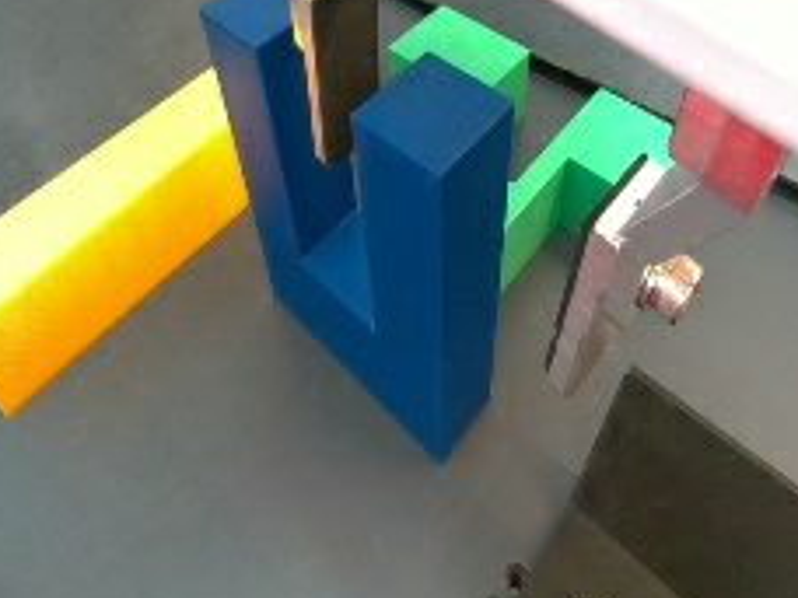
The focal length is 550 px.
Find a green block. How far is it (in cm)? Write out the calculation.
Position in the image: (502, 64)
Edges: (405, 36), (527, 80)
Span in the image = √((527 − 405)² + (80 − 36)²) = 130 px
Physical span ≈ 6.7 cm
Distance from the camera = focal length × physical span / span in the image = 550 × 6.7 / 130 = 28.3 cm
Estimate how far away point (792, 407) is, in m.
0.208
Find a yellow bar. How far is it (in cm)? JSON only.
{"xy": [54, 271], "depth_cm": 21.3}
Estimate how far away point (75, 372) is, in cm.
23.0
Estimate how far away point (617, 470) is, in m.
0.177
